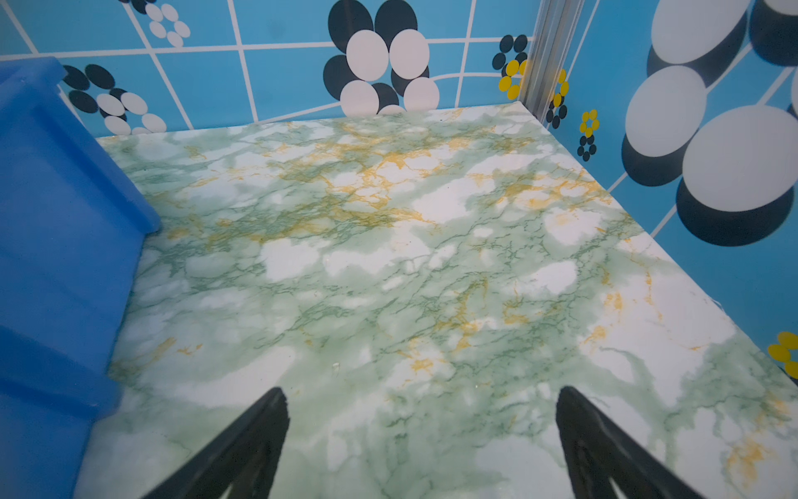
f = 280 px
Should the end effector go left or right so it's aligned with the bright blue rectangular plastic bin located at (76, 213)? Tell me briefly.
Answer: Left!
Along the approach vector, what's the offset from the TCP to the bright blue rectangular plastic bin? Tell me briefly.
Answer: About 9.7 centimetres.
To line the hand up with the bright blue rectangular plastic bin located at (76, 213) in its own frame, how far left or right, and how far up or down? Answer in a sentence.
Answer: The gripper should go 20.3 centimetres left and 2.8 centimetres up.
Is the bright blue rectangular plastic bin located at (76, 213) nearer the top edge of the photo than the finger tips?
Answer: Yes.
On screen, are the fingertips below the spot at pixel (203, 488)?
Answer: No.
